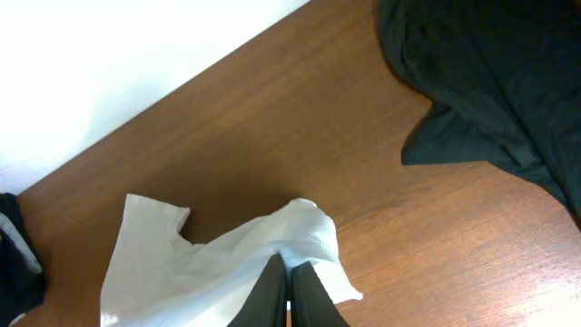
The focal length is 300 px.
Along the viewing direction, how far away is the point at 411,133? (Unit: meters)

0.477 m.

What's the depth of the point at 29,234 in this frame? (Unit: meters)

0.676 m.

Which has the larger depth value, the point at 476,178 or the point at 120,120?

The point at 120,120.

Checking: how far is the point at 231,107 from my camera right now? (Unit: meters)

0.587 m.

